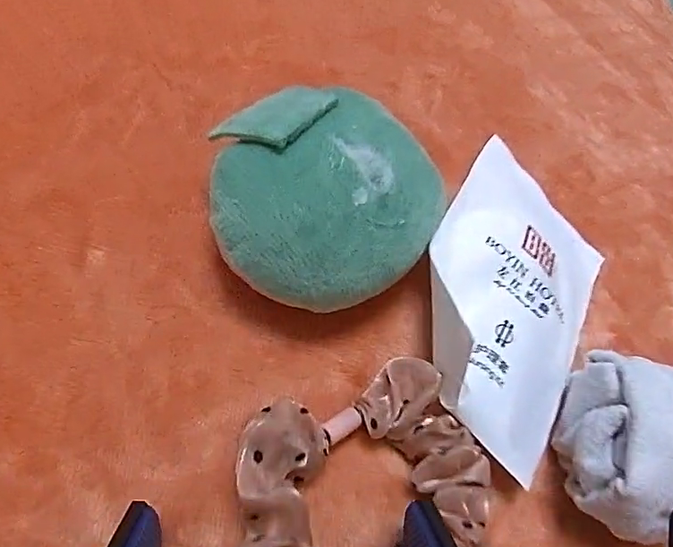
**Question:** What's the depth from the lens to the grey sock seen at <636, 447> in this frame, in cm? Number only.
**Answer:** 12.6

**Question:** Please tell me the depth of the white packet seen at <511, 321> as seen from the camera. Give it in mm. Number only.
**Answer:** 157

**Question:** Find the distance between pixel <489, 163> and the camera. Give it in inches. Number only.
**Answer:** 7.5

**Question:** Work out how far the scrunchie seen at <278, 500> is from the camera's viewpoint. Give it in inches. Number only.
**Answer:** 4.4

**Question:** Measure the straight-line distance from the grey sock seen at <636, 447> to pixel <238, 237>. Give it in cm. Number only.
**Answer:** 11.7

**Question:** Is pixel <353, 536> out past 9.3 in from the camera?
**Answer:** No

